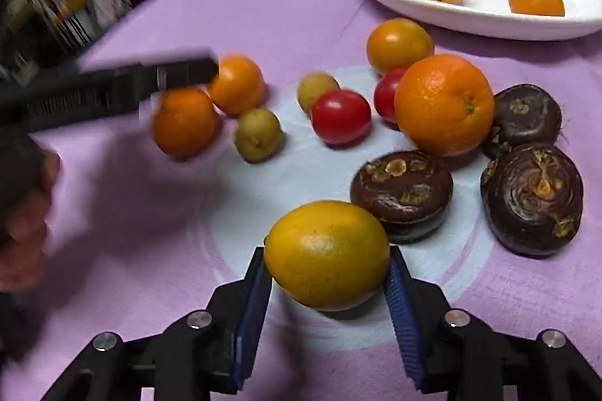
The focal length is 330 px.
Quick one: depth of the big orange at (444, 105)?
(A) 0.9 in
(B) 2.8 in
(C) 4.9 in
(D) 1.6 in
C
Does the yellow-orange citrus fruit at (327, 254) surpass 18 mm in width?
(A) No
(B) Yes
B
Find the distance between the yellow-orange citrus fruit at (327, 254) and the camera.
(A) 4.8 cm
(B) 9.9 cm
B
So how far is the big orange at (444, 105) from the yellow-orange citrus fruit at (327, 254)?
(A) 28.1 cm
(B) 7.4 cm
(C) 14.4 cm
B
